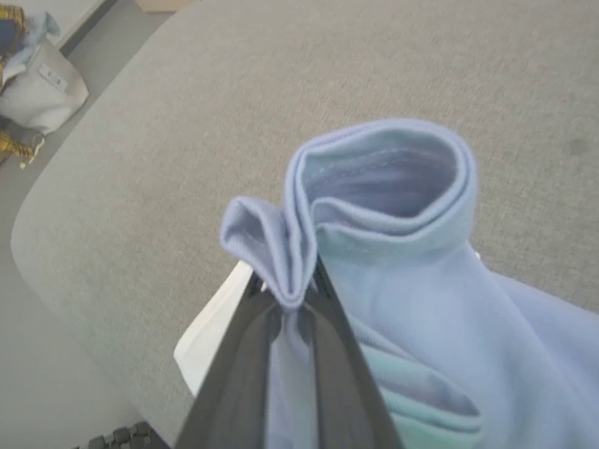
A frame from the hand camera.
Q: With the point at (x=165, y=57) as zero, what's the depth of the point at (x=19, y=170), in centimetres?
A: Depth difference is 81.9 centimeters.
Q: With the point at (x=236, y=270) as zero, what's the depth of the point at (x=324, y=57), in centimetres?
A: Depth difference is 6.4 centimeters.
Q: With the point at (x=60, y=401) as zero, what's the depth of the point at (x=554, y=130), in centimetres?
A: Depth difference is -51.2 centimeters.
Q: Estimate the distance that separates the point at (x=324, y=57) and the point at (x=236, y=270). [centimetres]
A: I'd say 21.2 centimeters.
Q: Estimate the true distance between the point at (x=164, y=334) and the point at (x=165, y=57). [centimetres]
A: 35.3 centimeters or so.
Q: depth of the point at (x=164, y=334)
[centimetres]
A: 23.7 centimeters.
